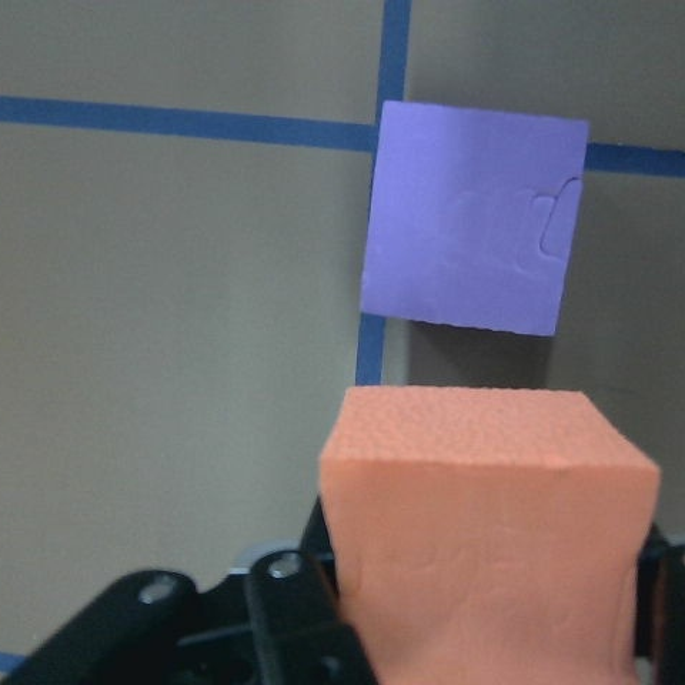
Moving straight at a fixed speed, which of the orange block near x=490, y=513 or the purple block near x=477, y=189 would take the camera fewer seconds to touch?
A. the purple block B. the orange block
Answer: B.
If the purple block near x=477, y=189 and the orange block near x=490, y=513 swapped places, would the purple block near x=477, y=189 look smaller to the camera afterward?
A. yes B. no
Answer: B.
